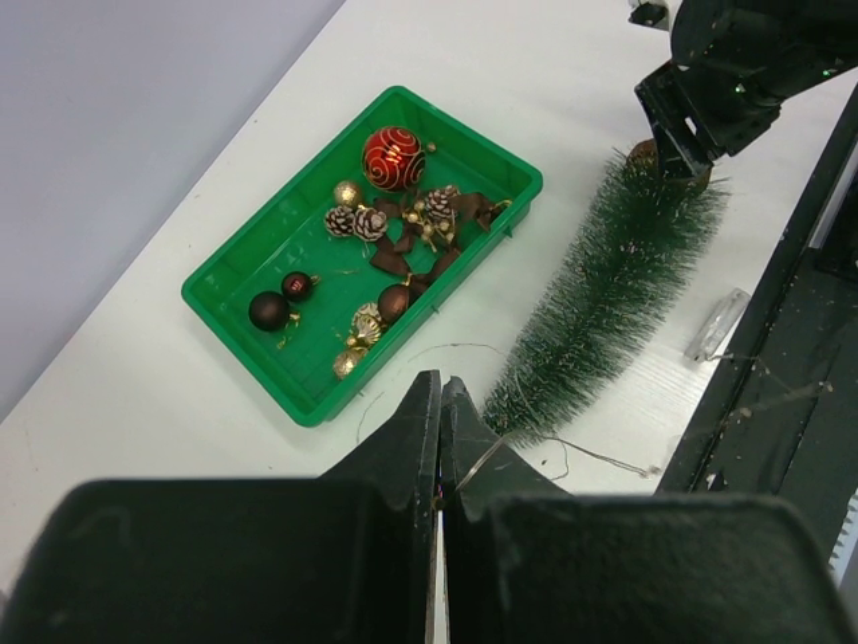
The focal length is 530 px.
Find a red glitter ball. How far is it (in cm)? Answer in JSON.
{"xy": [394, 158], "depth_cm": 61.1}
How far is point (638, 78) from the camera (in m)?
0.668
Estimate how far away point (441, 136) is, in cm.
65.3
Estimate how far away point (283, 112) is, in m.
0.762
